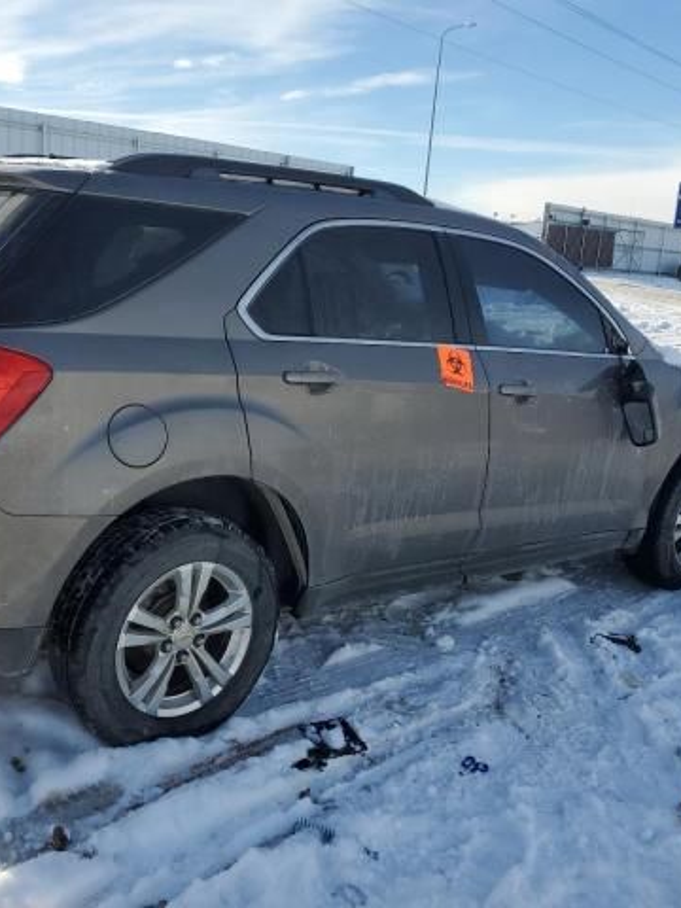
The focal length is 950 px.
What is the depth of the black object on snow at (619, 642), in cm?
409.8
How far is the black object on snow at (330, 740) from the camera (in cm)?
318.0
